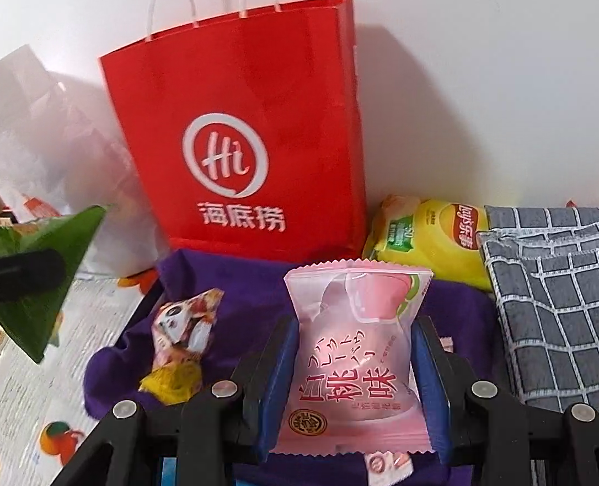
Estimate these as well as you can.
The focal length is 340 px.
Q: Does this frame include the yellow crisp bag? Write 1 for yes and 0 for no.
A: 1
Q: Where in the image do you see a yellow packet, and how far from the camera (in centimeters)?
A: (171, 379), 24.6 cm
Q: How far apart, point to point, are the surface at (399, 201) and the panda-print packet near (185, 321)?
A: 25.9 cm.
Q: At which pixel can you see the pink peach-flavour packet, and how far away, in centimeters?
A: (356, 360), 9.7 cm
